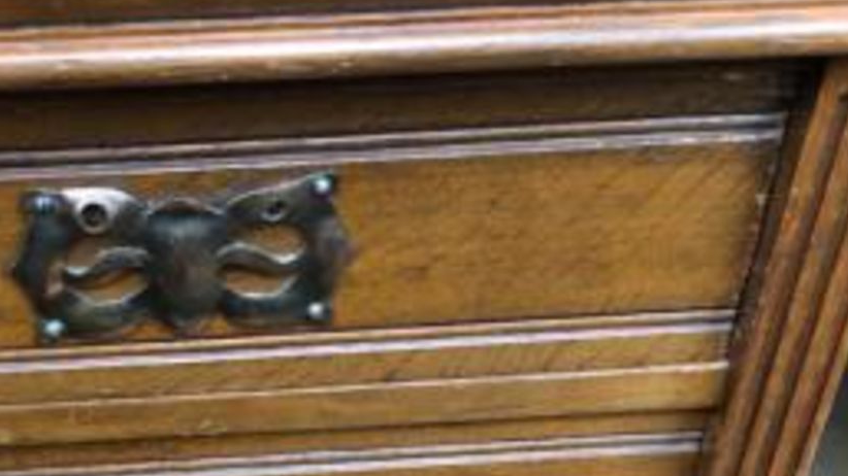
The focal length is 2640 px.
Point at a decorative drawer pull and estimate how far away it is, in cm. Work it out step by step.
Location: (180, 260)
Endpoints: (13, 267), (351, 251)
Span in the image = sqrt((351 - 13)^2 + (267 - 251)^2) = 338 px
Actual span: about 9.8 cm
Depth = focal length * actual span / span in the image = 2640 * 9.8 / 338 = 76.5 cm
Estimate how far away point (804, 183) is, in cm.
75.8
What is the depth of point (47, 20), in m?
0.71
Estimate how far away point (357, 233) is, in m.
0.77
